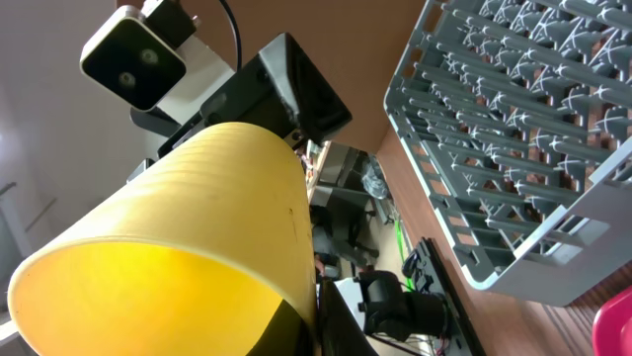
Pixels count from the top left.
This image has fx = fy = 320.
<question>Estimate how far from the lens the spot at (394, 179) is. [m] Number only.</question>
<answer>0.811</answer>
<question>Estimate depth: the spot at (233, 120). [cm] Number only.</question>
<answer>19.3</answer>
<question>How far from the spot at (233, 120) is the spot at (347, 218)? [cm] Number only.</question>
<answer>247.4</answer>
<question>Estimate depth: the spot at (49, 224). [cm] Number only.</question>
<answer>282.8</answer>
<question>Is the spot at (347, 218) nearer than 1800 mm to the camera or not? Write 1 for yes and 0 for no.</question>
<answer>0</answer>
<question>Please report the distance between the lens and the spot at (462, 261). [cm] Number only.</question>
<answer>38.0</answer>
